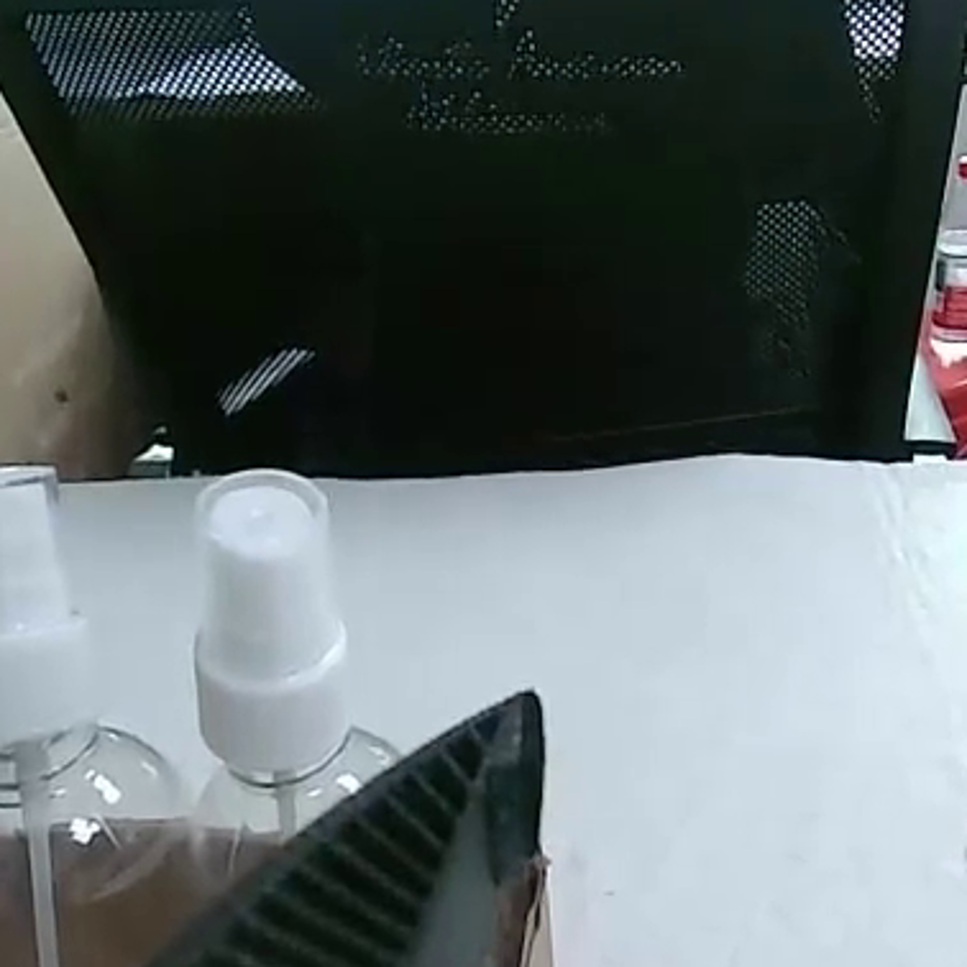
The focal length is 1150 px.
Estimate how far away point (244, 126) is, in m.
0.518
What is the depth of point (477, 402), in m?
0.623
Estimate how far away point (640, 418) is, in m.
0.627
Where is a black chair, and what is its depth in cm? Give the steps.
Location: (484, 190)
Edges: (67, 218), (937, 218)
Apparent span = 937 − 67 = 870 px
True span ≈ 41.2 cm
Distance = focal length × true span / apparent span = 1150 × 41.2 / 870 = 54.5 cm
